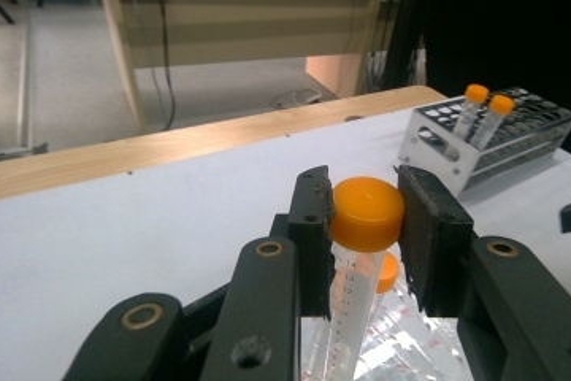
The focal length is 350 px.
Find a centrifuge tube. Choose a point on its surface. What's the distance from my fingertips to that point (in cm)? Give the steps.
Where the fingertips would meet: at (358, 196), depth ≈ 11.2 cm
Centrifuge tube: at (502, 105), depth ≈ 34.5 cm
Ahead = object depth - fingertip depth = 34.5 - 11.2 = 23.3 cm
Right of the fingertips ≈ 16.5 cm
Down from the fingertips ≈ -8.7 cm
Total distance = sqrt(ahead^2 + right^2 + down^2) = sqrt(23.3^2 + 16.5^2 + (-8.7)^2) = 29.8 cm
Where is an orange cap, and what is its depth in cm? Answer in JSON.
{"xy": [367, 221], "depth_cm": 9.7}
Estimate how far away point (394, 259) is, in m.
0.172
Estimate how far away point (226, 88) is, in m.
2.069
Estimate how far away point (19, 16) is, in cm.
255.2
